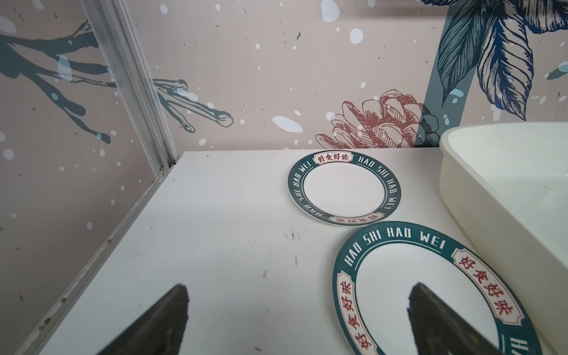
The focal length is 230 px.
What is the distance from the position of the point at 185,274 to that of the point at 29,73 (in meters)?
0.29

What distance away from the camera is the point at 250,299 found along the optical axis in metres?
0.25

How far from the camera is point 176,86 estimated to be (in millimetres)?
437

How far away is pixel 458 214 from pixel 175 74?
0.51 meters

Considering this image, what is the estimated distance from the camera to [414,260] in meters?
0.26

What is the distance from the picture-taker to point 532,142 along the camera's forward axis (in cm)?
34.4

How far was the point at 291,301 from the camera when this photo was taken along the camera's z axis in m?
0.25

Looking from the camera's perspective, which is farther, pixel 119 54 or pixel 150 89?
pixel 150 89

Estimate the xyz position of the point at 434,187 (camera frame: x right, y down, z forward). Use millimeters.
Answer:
(252, 14, 363)

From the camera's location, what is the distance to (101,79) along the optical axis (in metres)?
0.37

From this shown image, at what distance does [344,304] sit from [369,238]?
0.292ft

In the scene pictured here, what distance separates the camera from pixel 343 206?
1.111 ft

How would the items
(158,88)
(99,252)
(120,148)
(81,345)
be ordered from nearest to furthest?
(81,345) → (99,252) → (120,148) → (158,88)

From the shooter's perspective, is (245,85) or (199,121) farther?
(199,121)

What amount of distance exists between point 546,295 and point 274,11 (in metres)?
0.46

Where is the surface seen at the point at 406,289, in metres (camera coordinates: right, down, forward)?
(0.132, 0.112, 0.241)

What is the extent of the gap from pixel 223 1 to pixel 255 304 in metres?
0.41

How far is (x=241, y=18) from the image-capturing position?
0.37m

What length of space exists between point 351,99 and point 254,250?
0.32 metres

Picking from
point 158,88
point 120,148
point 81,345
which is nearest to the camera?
point 81,345

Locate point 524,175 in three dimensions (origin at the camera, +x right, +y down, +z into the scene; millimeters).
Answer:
(412, -3, 361)

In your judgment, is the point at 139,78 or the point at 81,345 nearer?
the point at 81,345

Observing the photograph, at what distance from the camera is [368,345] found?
0.20 metres
